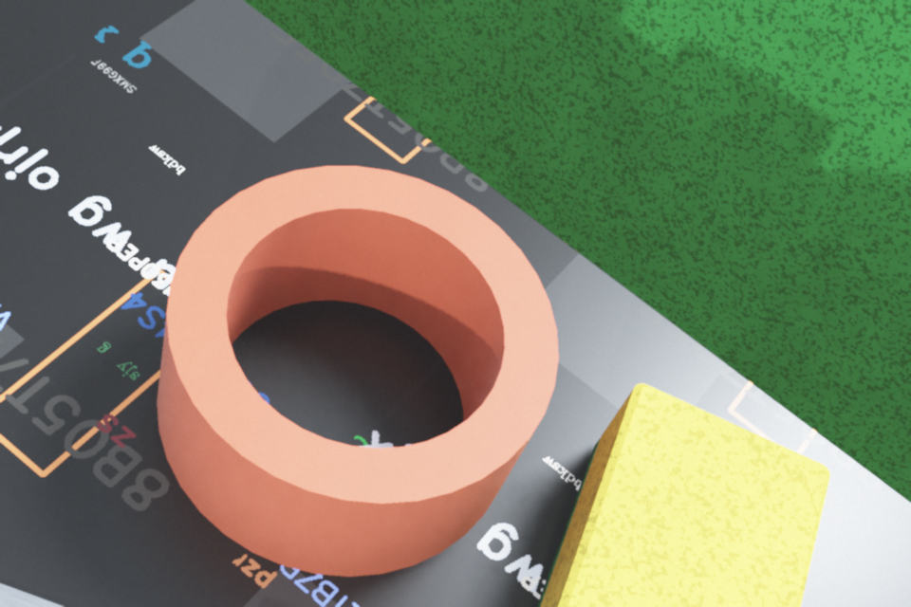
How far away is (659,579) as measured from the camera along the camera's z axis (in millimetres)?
358

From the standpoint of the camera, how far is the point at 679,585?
1.175ft

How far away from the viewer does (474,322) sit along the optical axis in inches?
15.82

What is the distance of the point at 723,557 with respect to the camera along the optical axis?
14.40 inches

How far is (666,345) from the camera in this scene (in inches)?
17.72

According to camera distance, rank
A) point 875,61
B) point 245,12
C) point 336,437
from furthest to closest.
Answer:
point 875,61
point 245,12
point 336,437

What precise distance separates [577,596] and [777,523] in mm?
64

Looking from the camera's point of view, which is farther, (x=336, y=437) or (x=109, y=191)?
(x=109, y=191)

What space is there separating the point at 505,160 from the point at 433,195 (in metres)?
0.41

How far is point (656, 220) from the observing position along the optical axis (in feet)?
2.48

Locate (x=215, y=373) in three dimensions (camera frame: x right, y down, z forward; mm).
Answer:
(-61, 18, 351)

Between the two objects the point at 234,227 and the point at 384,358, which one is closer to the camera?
the point at 234,227

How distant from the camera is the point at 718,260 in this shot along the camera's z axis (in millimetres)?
745

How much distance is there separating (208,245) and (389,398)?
0.08m

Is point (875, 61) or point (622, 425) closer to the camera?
point (622, 425)

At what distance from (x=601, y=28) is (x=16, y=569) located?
0.44 metres

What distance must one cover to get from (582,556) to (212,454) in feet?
0.33

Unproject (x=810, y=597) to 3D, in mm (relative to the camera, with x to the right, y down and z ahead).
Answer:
(106, 88, 411)

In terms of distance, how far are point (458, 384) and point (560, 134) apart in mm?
364

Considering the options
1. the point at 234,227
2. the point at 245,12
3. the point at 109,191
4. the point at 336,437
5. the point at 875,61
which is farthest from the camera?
the point at 875,61

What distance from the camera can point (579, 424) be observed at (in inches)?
16.76

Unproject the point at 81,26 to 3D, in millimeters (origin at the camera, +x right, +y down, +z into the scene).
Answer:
(-127, -94, 467)

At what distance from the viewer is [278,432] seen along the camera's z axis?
346 mm
